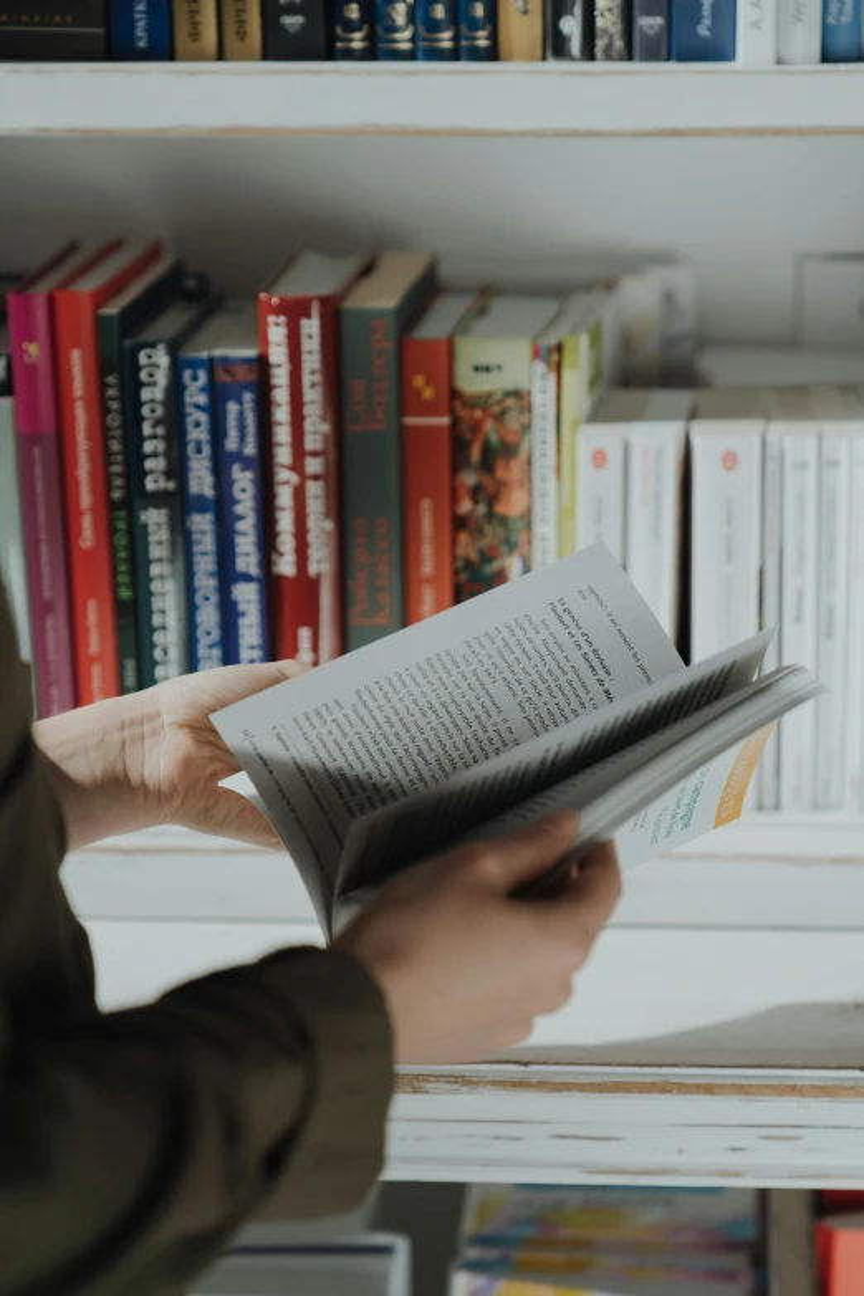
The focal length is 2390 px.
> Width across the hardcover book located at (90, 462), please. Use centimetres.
Around 2.1cm across.
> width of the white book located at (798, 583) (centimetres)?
Looks like 1.8cm.
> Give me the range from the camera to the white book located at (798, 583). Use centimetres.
114.4cm or so.
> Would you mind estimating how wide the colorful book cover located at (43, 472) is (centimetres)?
1.9cm or so.
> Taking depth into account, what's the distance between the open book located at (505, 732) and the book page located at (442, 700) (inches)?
Roughly 1.1in in a straight line.
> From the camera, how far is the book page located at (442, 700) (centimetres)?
Around 90.7cm.
